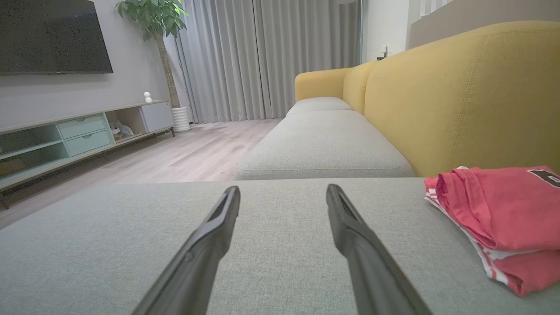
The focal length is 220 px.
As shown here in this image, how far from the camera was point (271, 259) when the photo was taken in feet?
0.83

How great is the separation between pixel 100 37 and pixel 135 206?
285.6 cm

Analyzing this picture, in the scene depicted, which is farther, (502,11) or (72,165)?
(72,165)

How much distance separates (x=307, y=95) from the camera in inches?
108.35

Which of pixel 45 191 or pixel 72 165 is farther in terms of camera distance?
pixel 72 165

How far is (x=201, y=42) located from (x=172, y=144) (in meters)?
2.00

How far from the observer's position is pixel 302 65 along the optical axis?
10.985 ft

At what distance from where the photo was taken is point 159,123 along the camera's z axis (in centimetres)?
272.0

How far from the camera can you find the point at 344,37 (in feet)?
10.20

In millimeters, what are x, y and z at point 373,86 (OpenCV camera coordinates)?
(538, -508, 1235)

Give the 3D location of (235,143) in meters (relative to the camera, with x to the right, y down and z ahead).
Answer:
(-0.489, -0.345, 2.350)

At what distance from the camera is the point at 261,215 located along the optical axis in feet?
1.10

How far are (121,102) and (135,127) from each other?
0.36m

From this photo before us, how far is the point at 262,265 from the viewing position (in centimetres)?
24.6

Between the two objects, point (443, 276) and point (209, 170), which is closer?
point (443, 276)

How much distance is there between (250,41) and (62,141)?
9.155 ft

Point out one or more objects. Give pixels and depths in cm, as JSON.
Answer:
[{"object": "potted plant", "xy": [162, 48], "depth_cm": 292.9}, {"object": "low TV cabinet", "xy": [82, 131], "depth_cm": 180.8}]

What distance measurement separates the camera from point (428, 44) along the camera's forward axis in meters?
0.71
